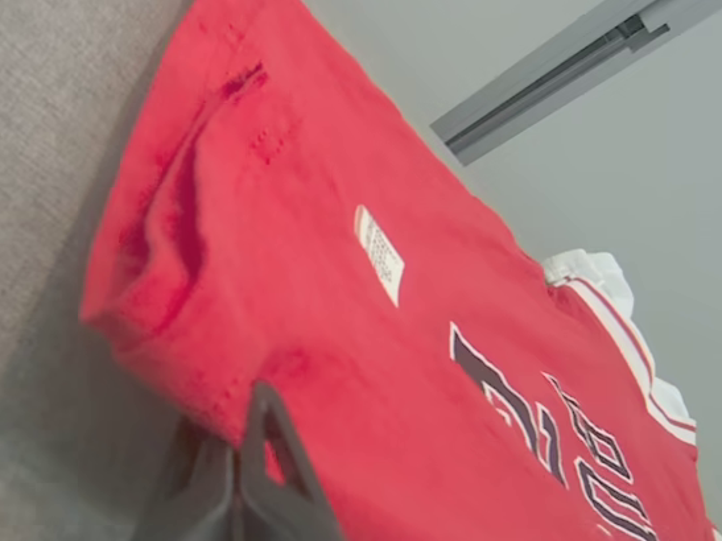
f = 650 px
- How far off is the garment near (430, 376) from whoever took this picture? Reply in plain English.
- It's about 18.9 cm away.
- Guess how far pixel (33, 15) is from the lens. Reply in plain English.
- It's roughly 15.0 cm from the lens.
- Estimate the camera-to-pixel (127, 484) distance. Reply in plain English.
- Around 11.0 cm.
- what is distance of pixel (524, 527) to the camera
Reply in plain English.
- The camera is 18.2 cm from pixel (524, 527).
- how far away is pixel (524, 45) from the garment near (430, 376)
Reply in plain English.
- About 55.4 cm, straight-line.
